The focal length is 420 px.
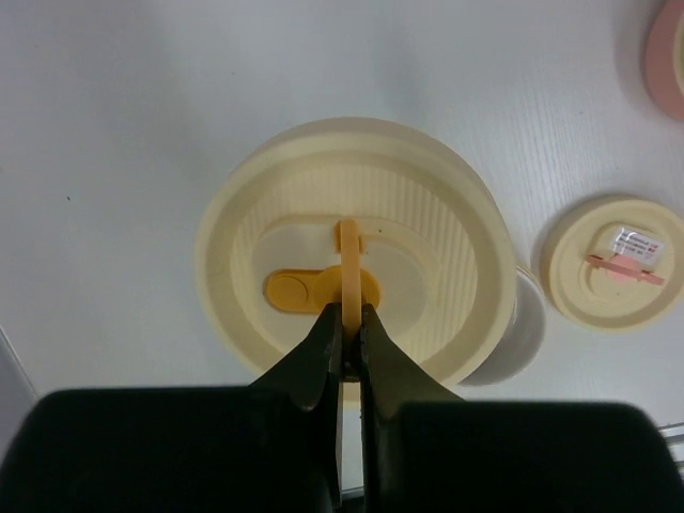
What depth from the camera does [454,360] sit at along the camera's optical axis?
6.27 inches

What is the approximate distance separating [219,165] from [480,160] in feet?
0.710

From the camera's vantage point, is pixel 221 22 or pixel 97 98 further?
pixel 97 98

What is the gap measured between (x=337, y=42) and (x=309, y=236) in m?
0.239

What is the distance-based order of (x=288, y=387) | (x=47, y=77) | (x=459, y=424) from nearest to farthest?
(x=459, y=424) → (x=288, y=387) → (x=47, y=77)

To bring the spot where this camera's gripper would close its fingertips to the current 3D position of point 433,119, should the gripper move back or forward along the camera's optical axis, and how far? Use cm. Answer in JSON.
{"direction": "forward", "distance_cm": 18.2}

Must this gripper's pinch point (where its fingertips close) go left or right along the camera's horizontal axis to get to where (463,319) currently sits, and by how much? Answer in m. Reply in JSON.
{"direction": "right", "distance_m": 0.042}

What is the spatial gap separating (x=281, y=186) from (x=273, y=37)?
0.237 meters

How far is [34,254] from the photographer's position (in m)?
0.388

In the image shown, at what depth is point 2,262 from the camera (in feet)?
1.288

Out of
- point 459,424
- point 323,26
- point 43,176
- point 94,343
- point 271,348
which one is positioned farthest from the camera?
point 94,343

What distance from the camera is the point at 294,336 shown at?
16.4 cm

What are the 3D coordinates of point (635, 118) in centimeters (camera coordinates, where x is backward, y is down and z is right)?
(-32.1, -10.8, 22.4)

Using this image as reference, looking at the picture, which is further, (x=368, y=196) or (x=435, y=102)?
(x=435, y=102)

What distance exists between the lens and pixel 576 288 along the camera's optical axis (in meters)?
0.350

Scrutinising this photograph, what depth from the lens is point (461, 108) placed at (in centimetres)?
32.7

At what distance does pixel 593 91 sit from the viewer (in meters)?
0.318

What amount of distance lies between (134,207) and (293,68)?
0.185 metres

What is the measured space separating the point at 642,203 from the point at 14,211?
0.538 meters

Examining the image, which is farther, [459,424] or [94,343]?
[94,343]

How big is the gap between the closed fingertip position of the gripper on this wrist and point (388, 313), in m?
0.015

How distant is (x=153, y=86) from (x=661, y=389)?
0.524 meters

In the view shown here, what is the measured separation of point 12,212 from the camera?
378 millimetres

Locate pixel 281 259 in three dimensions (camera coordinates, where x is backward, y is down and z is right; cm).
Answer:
(-14.9, 0.1, -2.3)

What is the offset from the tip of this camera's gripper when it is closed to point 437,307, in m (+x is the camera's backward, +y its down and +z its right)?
(-0.004, -0.001, 0.032)

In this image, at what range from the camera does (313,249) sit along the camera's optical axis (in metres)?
0.145

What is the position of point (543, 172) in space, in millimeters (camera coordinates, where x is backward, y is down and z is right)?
(-337, -69, 159)
